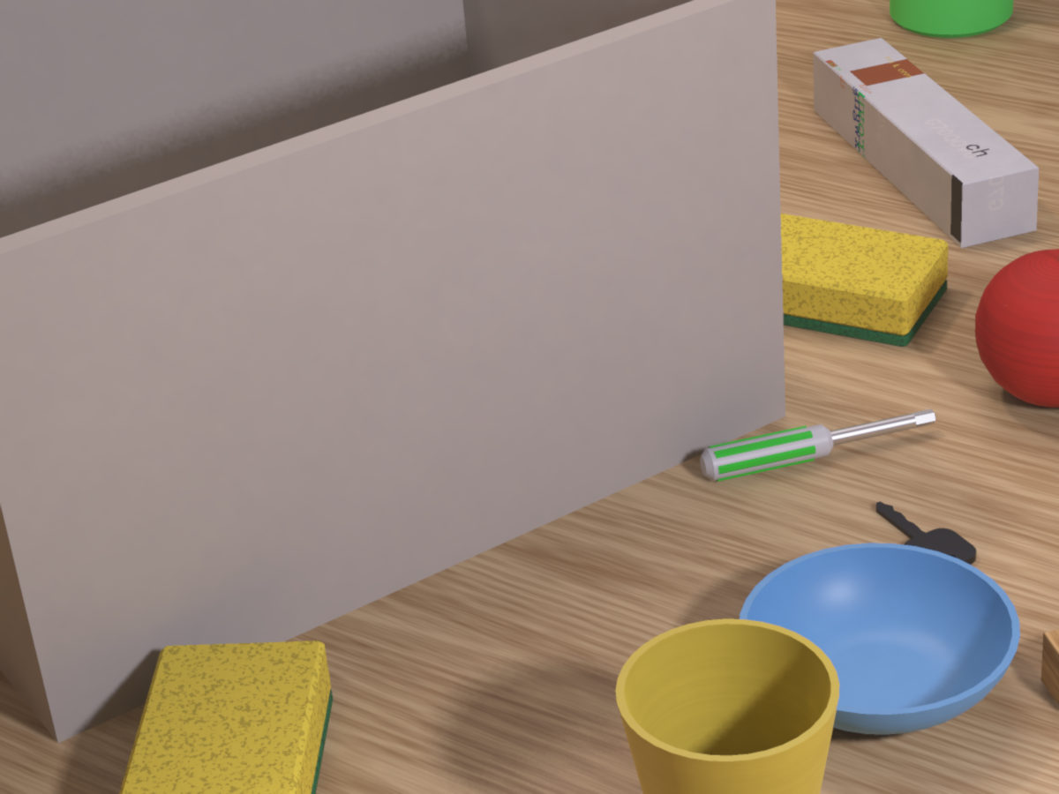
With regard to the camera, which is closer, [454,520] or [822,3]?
[454,520]

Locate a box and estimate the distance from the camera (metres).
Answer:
[926, 143], 1.267 metres

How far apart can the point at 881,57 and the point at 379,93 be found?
0.325 metres

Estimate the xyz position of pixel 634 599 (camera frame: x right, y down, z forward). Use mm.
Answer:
(45, 87, 1006)

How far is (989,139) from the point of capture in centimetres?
126.5

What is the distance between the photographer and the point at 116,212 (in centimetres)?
86.9

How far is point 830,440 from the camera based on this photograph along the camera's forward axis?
3.539 feet

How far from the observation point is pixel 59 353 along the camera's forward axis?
87.8cm

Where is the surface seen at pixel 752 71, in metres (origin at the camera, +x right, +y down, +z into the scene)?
(0.097, -0.142, 1.016)

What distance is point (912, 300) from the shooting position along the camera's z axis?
45.55 inches

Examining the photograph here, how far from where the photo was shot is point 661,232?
102.5 cm

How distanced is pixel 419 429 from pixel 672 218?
14.7cm

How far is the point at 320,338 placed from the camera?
0.944 m

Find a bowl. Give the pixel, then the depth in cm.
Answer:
[895,630], 96.5 cm

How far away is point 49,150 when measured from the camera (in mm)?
1121

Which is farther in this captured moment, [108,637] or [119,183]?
[119,183]

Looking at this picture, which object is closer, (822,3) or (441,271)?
(441,271)

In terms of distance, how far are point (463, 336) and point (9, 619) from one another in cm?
22.1

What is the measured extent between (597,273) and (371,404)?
0.118 m
